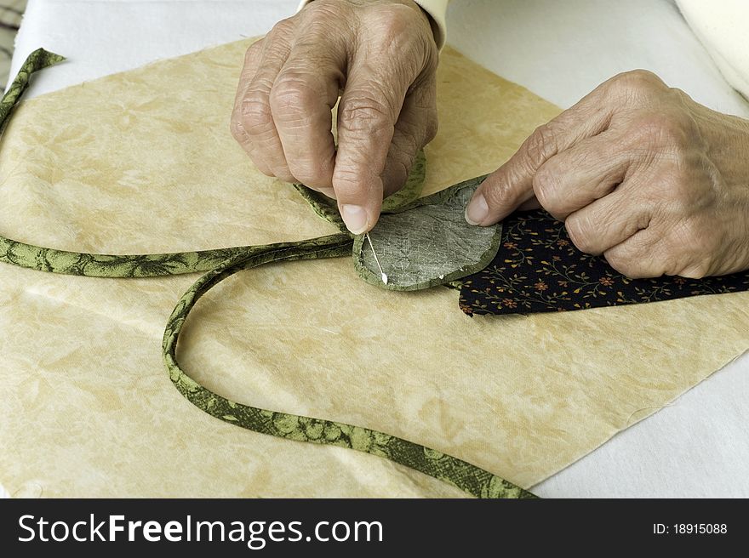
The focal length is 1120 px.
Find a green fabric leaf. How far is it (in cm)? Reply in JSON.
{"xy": [426, 242], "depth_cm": 54.3}
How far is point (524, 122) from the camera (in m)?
0.630
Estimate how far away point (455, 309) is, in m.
0.518
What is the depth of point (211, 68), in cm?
64.7
